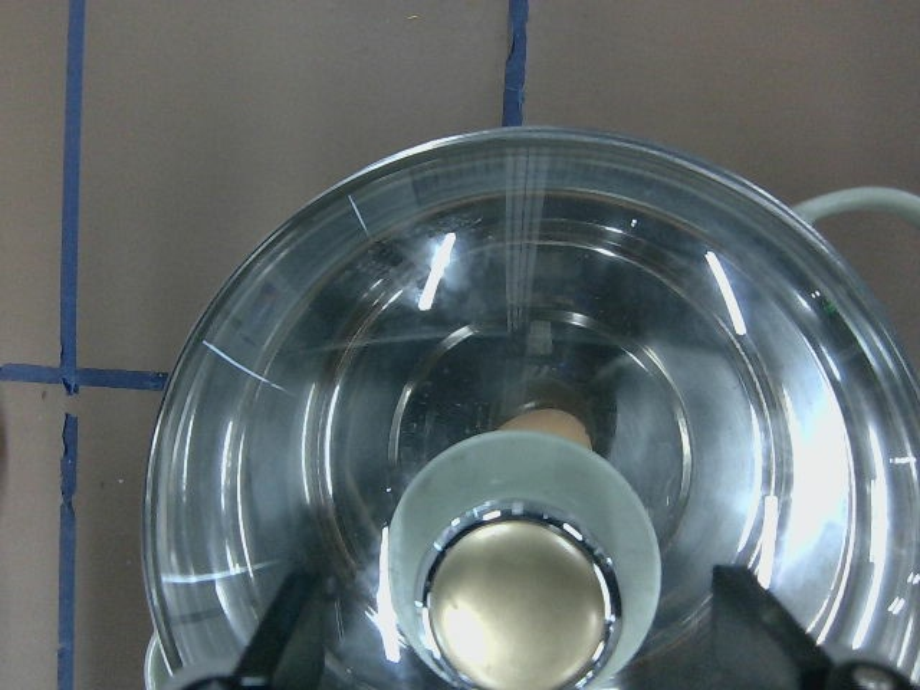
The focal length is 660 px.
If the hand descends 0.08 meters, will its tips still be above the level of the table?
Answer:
Yep.
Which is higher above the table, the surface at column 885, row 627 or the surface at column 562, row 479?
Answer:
The surface at column 562, row 479.
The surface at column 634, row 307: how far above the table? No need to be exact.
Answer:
~0.06 meters.
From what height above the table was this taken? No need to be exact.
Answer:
~0.33 meters.
